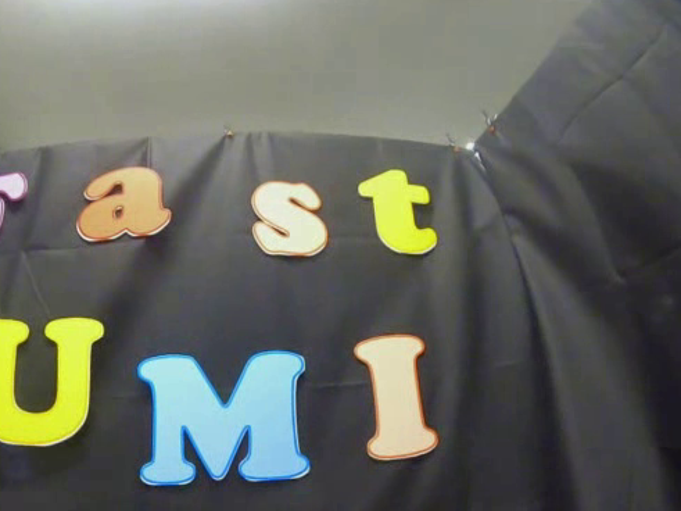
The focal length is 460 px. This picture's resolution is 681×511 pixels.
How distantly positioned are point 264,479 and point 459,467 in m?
0.447

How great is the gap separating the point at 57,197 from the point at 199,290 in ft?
1.565

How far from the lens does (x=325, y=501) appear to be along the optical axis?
780mm

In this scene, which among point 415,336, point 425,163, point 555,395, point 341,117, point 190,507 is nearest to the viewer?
point 190,507

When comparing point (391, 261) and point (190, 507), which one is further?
point (391, 261)

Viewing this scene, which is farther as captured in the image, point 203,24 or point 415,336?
point 203,24

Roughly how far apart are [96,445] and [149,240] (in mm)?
552

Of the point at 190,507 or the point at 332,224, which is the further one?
the point at 332,224

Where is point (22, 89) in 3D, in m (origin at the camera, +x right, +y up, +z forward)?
(-1.721, 1.293, 2.049)

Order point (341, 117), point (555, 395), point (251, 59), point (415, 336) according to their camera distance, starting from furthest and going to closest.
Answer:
point (341, 117) > point (251, 59) > point (415, 336) > point (555, 395)

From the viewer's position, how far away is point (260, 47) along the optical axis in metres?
2.206

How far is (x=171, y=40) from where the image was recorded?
205.6 centimetres

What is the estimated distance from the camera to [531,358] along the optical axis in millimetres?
982

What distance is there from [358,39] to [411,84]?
1.516 ft

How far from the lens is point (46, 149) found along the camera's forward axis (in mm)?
1040

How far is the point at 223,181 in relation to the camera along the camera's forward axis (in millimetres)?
1155

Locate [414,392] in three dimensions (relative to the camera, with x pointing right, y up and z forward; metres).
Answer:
(0.178, -0.329, 0.956)

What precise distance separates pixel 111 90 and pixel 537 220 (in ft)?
7.742

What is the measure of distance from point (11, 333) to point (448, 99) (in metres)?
2.711

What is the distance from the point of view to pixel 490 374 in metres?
0.994

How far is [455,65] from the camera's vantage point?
2388 mm

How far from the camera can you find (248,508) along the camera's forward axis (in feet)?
2.412

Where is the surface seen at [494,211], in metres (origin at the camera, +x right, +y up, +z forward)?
(0.458, 0.162, 1.252)
